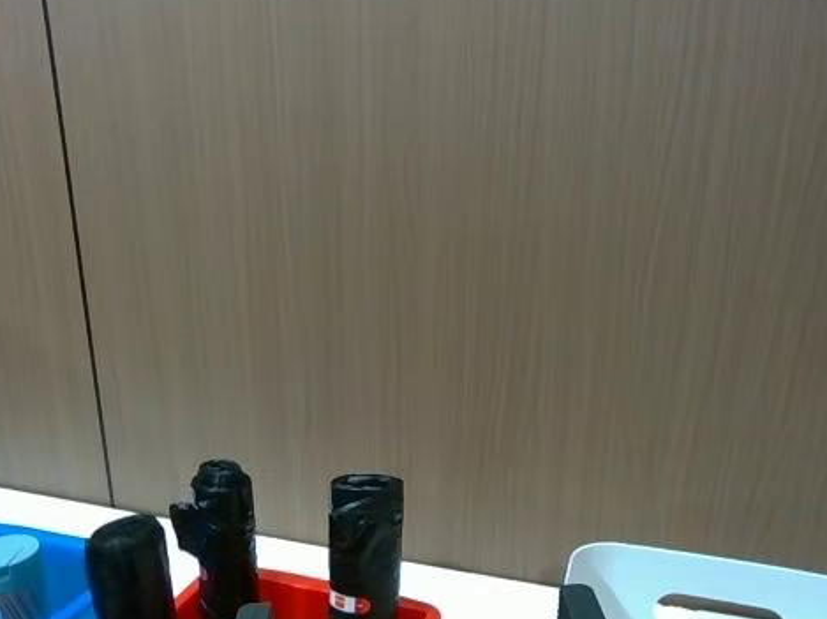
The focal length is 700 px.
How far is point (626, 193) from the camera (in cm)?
50.4
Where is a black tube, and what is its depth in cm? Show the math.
Location: (365, 503)
Edges: (330, 602), (395, 602)
Size in pixels = 395 - 330 = 65 px
Actual size ~ 4.1 cm
Distance = focal length * actual size / size in pixels = 700 * 4.1 / 65 = 44.2 cm
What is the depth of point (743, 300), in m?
0.50
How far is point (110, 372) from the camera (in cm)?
69.3
